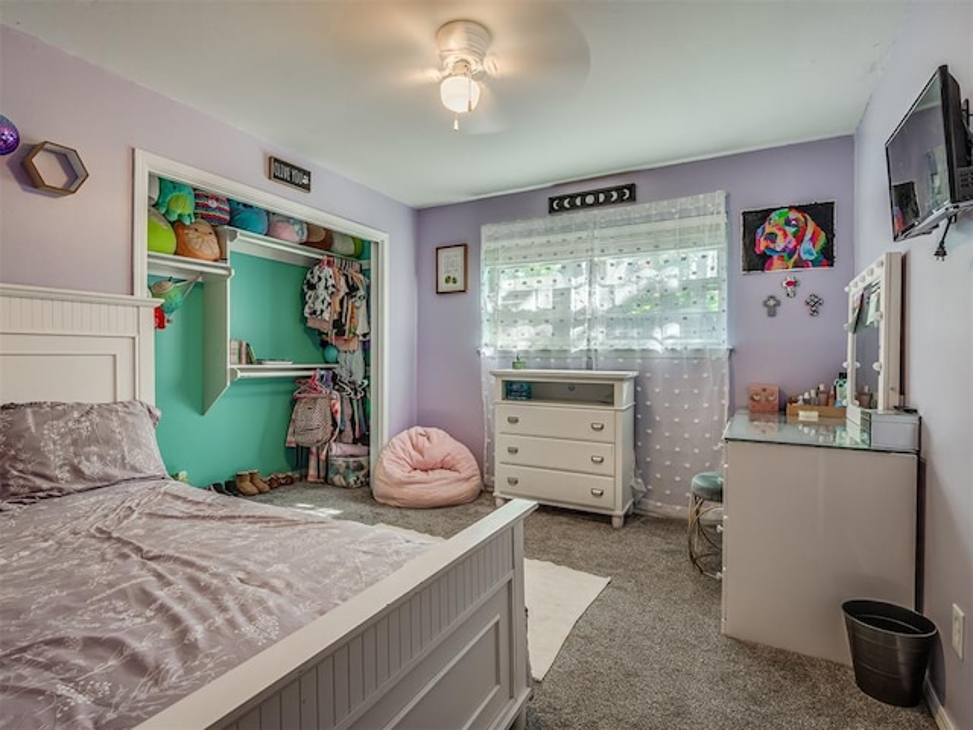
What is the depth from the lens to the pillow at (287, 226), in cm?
385.2
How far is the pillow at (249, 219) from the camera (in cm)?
360.0
